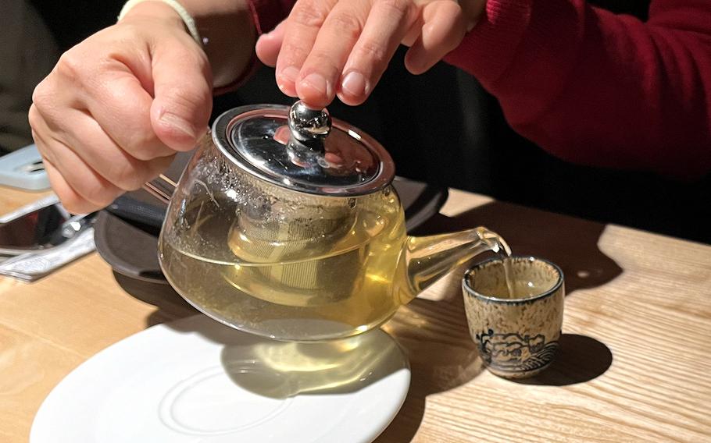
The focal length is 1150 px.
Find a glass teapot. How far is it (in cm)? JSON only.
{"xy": [299, 228], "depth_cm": 57.4}
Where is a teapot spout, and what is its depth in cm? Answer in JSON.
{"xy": [445, 254], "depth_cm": 61.0}
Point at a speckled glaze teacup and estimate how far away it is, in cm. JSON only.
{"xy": [516, 314], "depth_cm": 57.9}
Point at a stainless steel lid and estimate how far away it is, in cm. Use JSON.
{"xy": [303, 150], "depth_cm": 57.6}
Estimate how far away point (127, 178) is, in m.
0.62
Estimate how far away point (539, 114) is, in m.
0.88
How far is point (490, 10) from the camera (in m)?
0.77
